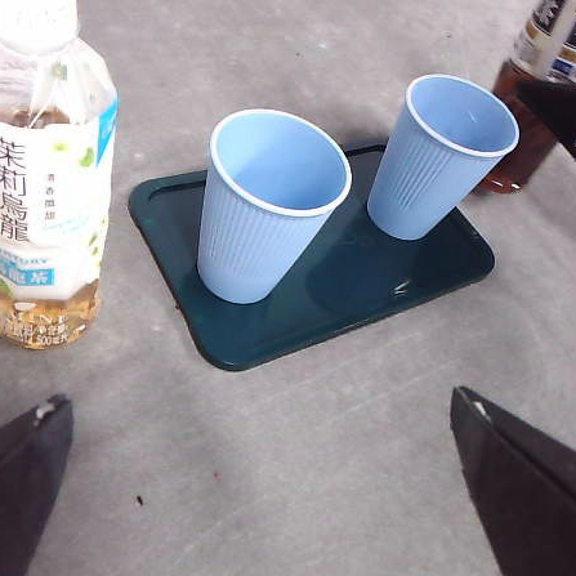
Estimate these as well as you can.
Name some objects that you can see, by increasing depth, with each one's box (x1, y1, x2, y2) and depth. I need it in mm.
- light blue cup: [197, 110, 352, 304], 387 mm
- dark green tray: [129, 146, 495, 371], 440 mm
- light blue cup: [367, 75, 519, 240], 456 mm

